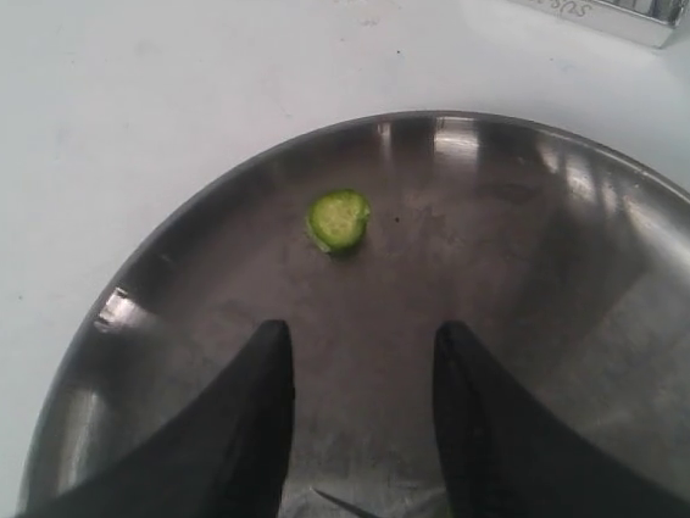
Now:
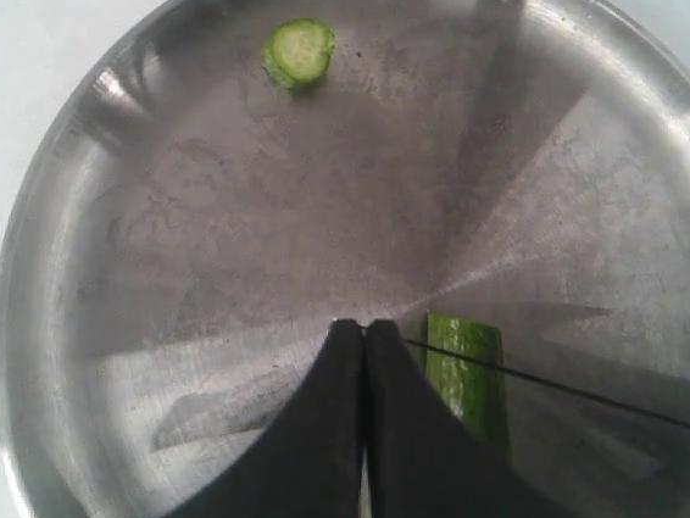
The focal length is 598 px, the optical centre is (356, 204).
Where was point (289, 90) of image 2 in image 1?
[327, 254]
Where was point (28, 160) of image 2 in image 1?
[82, 318]
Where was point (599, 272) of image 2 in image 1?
[661, 466]
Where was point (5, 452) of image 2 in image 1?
out of view
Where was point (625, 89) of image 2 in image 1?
[682, 259]
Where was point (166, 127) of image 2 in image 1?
[208, 289]
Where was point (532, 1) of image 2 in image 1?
[573, 170]
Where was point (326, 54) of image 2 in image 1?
[362, 221]
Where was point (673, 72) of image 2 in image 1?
out of view
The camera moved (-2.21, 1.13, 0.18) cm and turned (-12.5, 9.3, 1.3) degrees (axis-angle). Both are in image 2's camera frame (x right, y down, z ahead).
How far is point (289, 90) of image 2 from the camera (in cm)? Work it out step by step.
Match in image 1: (327, 254)
Lens distortion: small
With the camera's turn undone = (327, 254) rotated by (12.5, -9.3, -1.3) degrees = (227, 124)
Disparity in x = 227 - 289 = -62 px
Pixels from centre = 227 - 356 = -129 px
Depth = (focal length * move right - pixels from centre * move ahead) / disparity = (598 * (-2.21) - (-129) * 0.18) / (-62) = (-1321.58 - (-23.22)) / (-62) = -1298.36 / (-62) = 20.9 cm
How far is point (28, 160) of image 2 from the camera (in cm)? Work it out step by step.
Match in image 1: (82, 318)
Lens distortion: small
With the camera's turn undone = (82, 318) rotated by (12.5, -9.3, -1.3) degrees = (-38, 198)
Disparity in x = -38 - 28 = -66 px
Pixels from centre = -38 - 356 = -394 px
Depth = (focal length * move right - pixels from centre * move ahead) / disparity = (598 * (-2.21) - (-394) * 0.18) / (-66) = (-1321.58 - (-70.92)) / (-66) = -1250.66 / (-66) = 18.9 cm
